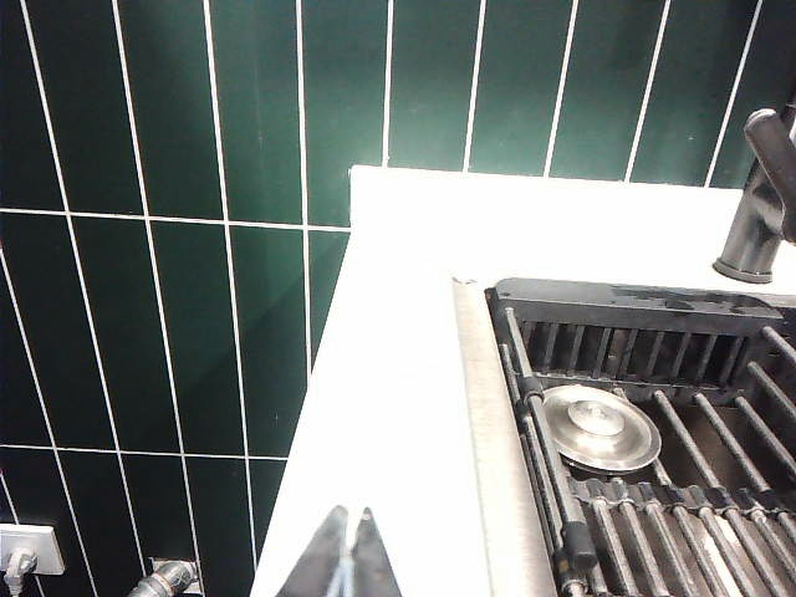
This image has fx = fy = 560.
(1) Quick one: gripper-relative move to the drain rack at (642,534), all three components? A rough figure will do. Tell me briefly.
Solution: Move 140mm right, 193mm down and 154mm forward.
